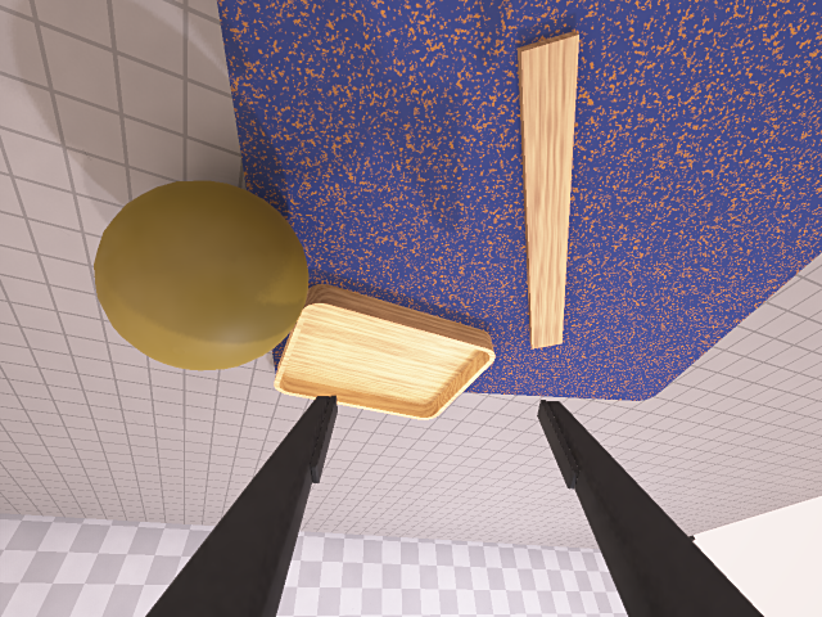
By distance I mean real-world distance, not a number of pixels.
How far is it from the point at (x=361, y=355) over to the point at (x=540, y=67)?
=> 164mm
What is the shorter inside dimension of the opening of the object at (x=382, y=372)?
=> 80mm
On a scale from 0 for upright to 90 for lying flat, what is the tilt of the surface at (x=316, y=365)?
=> 90°
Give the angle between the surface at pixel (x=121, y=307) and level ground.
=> 36°
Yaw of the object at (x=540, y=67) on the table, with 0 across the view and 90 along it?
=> 76°
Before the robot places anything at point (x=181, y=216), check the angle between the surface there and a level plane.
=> 76°
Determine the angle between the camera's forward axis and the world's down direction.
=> 46°
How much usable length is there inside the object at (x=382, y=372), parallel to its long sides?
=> 104mm
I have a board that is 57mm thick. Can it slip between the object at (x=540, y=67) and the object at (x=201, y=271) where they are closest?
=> yes
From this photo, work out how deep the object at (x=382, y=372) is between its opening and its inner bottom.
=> 10mm
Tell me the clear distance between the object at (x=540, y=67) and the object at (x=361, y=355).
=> 22mm
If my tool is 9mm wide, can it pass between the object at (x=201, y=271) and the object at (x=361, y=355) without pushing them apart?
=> yes
